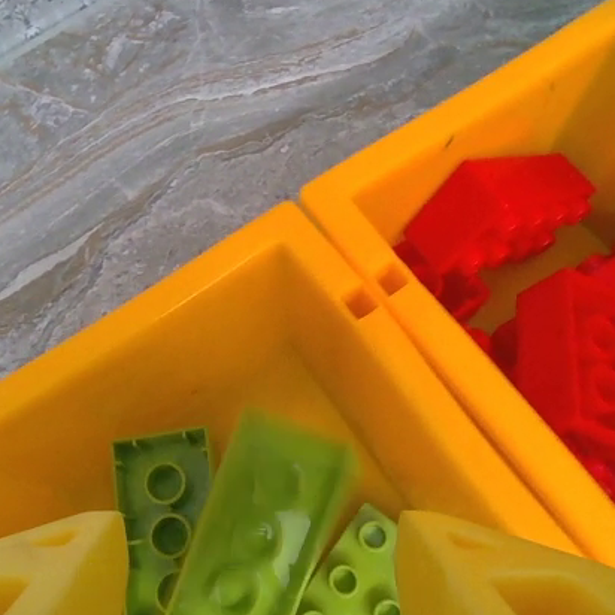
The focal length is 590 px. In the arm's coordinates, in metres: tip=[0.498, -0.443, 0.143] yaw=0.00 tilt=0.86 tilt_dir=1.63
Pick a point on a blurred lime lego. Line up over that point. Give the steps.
Blurred lime lego: at (253, 541)
Going straight down, the gripper lands at: (280, 559)
Gap right in the image ~ -0.008 m
Gap up in the image ~ 0.005 m
Image right, in the arm's axes = (cos(yaw), sin(yaw)) = (cos(0.00), sin(0.00)) = (1.000, 0.000)
Image up, in the arm's axes = (-sin(yaw), cos(yaw)) = (0.000, 1.000)
Move = gap right * image right + gap up * image up = -0.008 * (1.000, 0.000) + 0.005 * (0.000, 1.000) = (-0.008, 0.005) m
New position = tip + move = (0.498, -0.443) + (-0.008, 0.005) = (0.490, -0.438) m
Length of the move = sqrt((-0.008)**2 + 0.005**2) = 0.009 m
Lined up already (within 0.02 m)? 0.009 < 0.02, so yes
